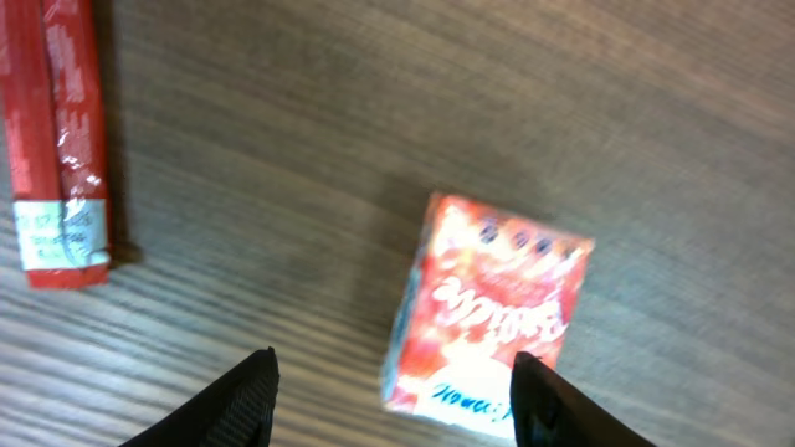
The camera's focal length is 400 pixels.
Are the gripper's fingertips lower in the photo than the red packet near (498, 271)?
Yes.

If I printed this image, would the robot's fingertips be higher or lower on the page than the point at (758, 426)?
The robot's fingertips are higher in the image.

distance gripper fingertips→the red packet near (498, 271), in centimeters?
About 4.9 centimeters straight-line.

